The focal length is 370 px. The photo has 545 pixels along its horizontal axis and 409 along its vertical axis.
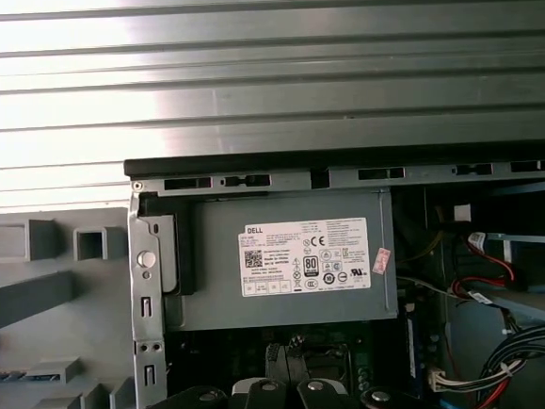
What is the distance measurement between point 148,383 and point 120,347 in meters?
0.186

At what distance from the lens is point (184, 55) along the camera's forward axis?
38.8cm

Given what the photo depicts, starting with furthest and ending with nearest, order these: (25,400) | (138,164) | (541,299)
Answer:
1. (25,400)
2. (541,299)
3. (138,164)

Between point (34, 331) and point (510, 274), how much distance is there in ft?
1.429

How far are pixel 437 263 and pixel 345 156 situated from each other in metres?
0.220

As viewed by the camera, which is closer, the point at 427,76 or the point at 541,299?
the point at 541,299

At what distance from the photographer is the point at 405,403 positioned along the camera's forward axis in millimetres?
91

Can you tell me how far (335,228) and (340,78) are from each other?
22.5 cm

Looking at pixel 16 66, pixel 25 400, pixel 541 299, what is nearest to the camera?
pixel 541 299

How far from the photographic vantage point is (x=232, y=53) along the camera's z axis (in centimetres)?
39.0

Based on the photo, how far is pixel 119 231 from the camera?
35.8 centimetres

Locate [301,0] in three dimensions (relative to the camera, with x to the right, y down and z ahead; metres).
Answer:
(0.031, -0.215, 0.397)

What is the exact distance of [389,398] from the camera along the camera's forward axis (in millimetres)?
95

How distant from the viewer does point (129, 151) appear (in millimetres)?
379

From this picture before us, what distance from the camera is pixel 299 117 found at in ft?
1.277

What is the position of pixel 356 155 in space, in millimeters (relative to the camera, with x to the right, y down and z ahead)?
(48, -28, 216)

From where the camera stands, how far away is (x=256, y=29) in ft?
1.289

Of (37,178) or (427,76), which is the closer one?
(37,178)

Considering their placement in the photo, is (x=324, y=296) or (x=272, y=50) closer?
(x=324, y=296)

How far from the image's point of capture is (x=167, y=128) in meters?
0.382

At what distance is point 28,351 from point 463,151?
1.372 ft

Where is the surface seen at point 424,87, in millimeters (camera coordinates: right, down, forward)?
(160, -123, 398)

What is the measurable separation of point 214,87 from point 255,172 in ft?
0.680
